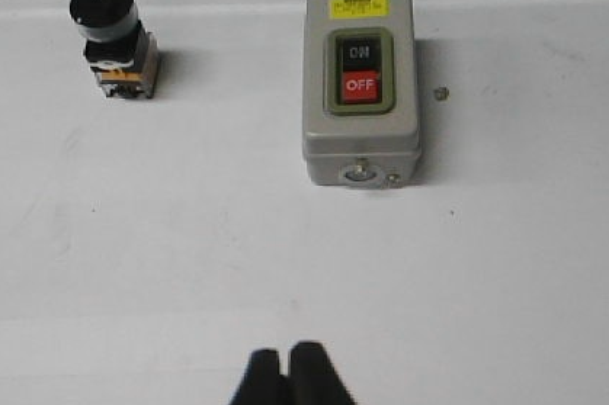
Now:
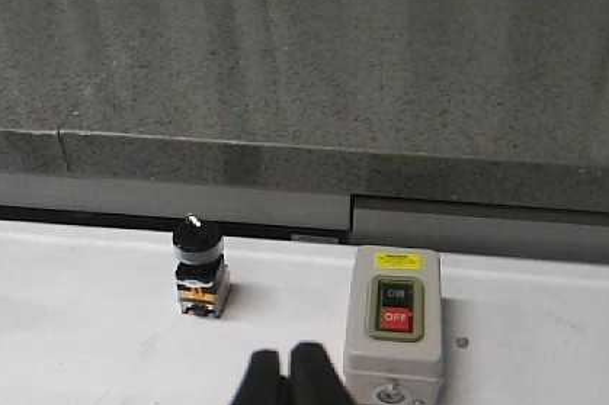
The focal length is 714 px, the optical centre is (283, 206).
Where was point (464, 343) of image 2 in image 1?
[443, 95]
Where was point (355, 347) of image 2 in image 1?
[314, 129]
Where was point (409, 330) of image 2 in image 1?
[377, 99]
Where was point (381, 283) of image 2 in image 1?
[340, 41]
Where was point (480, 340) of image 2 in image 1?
[462, 88]
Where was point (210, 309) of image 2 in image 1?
[138, 90]
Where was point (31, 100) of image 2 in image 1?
out of view
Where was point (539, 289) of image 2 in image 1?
[530, 14]
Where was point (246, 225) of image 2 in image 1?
out of view
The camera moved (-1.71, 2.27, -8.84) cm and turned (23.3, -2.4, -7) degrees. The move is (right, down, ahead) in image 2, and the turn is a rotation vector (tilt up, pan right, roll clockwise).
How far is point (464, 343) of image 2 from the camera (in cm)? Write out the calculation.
Same point in image 1: (443, 95)
Lens distortion: small
Corrected for the turn = (443, 95) rotated by (-23.3, 2.4, 7) degrees = (474, 413)
Parallax in y = 413 - 343 = 70 px
Pixels from centre = 413 - 206 = 207 px
Depth = (focal length * move down - pixels from centre * move ahead) / parallax = (714 * 2.27 - 207 * (-8.84)) / 70 = (1620.78 - (-1829.88)) / 70 = 3450.66 / 70 = 49.3 cm
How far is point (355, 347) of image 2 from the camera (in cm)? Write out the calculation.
Same point in image 1: (314, 129)
Lens distortion: small
Corrected for the turn = (314, 129) rotated by (-23.3, 2.4, 7) degrees = (337, 432)
Parallax in y = 432 - 347 = 85 px
Pixels from centre = 432 - 206 = 226 px
Depth = (focal length * move down - pixels from centre * move ahead) / parallax = (714 * 2.27 - 226 * (-8.84)) / 85 = (1620.78 - (-1997.84)) / 85 = 3618.62 / 85 = 42.6 cm
